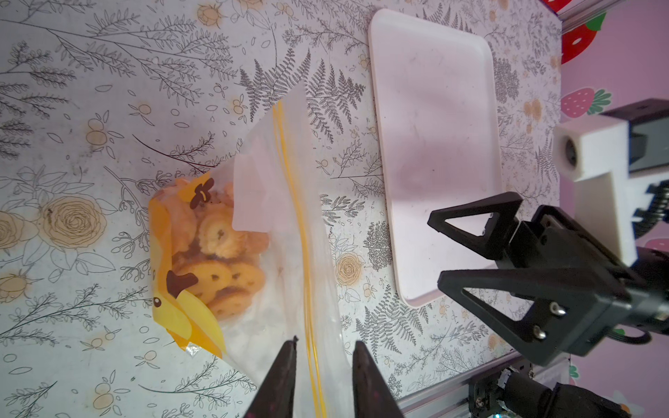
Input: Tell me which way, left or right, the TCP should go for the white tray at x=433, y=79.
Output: Right, judging by the image.
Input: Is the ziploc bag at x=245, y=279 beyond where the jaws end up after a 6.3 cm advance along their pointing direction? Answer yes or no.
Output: Yes
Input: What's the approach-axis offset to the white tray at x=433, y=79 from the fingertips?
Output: 35 cm ahead.
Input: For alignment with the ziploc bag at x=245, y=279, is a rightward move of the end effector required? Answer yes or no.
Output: No
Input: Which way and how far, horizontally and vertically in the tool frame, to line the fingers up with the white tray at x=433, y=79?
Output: In the end effector's frame, pointing the fingers straight at the white tray at x=433, y=79 calls for a shift of 17 cm right and 10 cm up.
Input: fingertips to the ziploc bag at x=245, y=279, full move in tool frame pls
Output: Move 7 cm left, 4 cm down and 9 cm forward.
